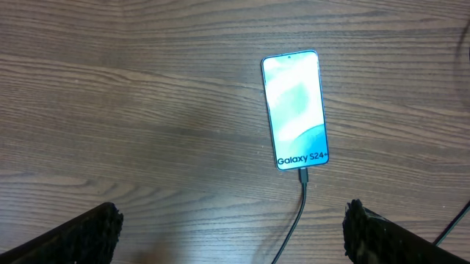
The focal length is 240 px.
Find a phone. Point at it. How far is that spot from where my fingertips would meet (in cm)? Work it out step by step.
Where the fingertips would meet: pixel (233, 216), depth ≈ 9.5 cm
Phone: pixel (291, 70), depth ≈ 31.9 cm
Ahead = object depth − fingertip depth = 31.9 − 9.5 = 22.4 cm
Right of the fingertips ≈ 7.5 cm
Down from the fingertips ≈ -11.7 cm
Total distance = √(ahead² + right² + down²) = √(22.4² + 7.5² + (-11.7)²) = 26.4 cm
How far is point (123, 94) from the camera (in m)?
0.33
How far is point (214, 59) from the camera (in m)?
0.33
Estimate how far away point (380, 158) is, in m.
0.34
